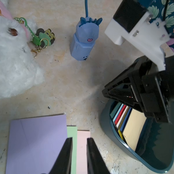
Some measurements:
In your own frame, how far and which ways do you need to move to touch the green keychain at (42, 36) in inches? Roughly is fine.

Left 4in; up 3in; forward 9in.

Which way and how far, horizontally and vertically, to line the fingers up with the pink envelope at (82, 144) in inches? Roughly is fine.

Right 0in; down 5in.

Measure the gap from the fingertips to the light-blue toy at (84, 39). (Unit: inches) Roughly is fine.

8in.

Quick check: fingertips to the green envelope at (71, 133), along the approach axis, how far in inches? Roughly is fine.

4in.

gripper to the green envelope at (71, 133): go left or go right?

Left.

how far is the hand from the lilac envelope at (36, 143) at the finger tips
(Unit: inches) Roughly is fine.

6in.

